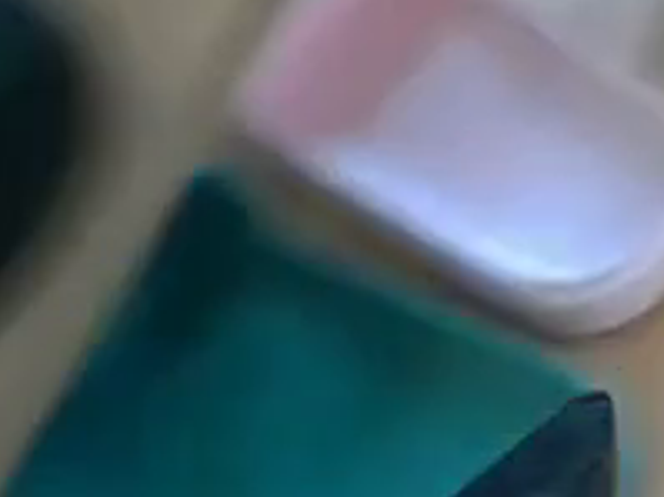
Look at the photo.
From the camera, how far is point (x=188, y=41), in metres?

~0.202 metres.

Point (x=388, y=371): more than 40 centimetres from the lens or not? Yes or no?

No.

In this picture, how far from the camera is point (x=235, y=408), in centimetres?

~30.5 centimetres.

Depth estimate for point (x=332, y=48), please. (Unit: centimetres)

~36.9 centimetres.

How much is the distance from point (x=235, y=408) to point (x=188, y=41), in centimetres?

~13.0 centimetres.

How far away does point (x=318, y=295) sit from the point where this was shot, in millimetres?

~312 millimetres.

